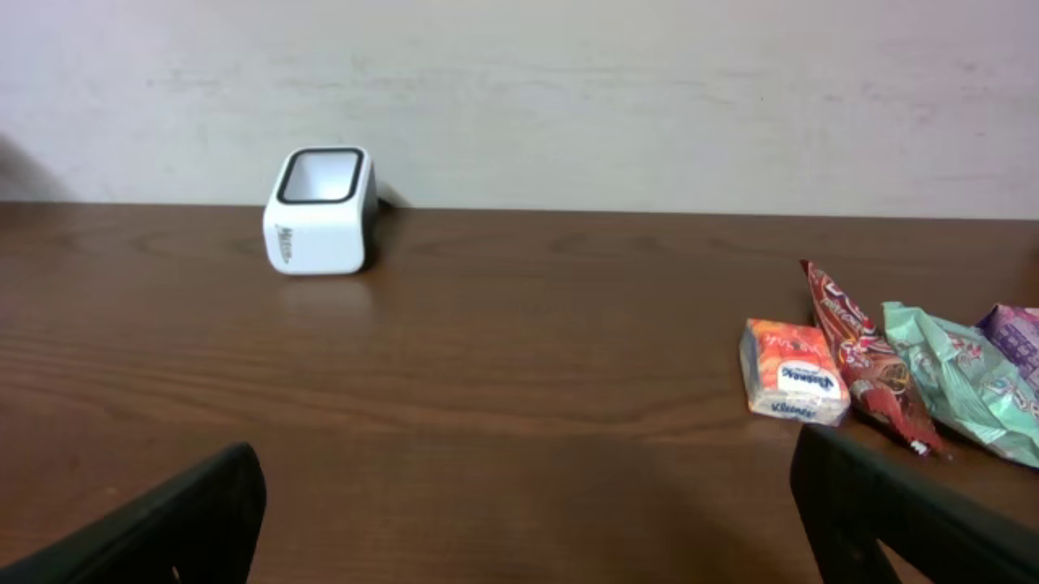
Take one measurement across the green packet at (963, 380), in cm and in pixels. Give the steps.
Actual span ≈ 5.4 cm
Edge pixels: (932, 414), (996, 347)
Apparent span = √((996 − 932)² + (414 − 347)²) = 93 px
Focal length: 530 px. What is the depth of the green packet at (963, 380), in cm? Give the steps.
Depth = focal length × actual span ÷ apparent span = 530 × 5.4 ÷ 93 = 30.8 cm
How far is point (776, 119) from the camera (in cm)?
54.8
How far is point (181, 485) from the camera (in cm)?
7.7
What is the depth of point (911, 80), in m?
0.520
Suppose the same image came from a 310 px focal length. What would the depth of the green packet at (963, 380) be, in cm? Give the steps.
Depth = focal length × actual span ÷ apparent span = 310 × 5.4 ÷ 93 = 18.0 cm
